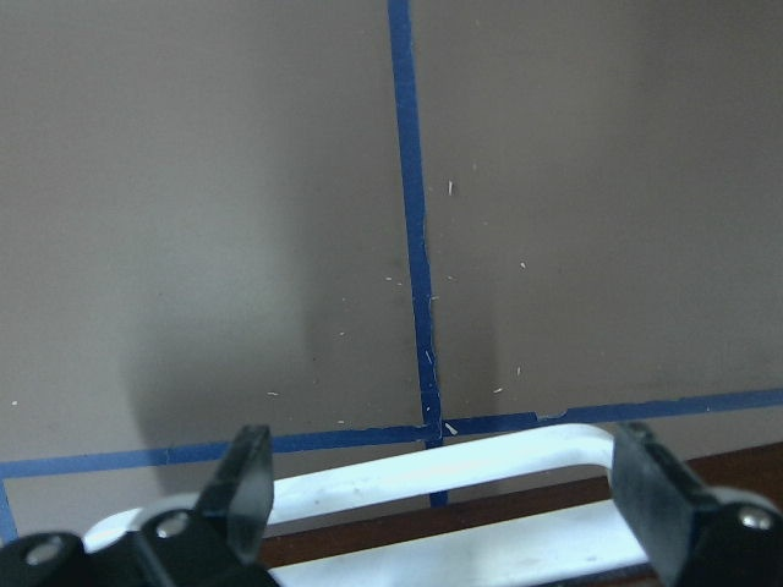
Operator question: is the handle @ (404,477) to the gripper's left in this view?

Yep

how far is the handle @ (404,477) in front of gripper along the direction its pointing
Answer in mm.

10

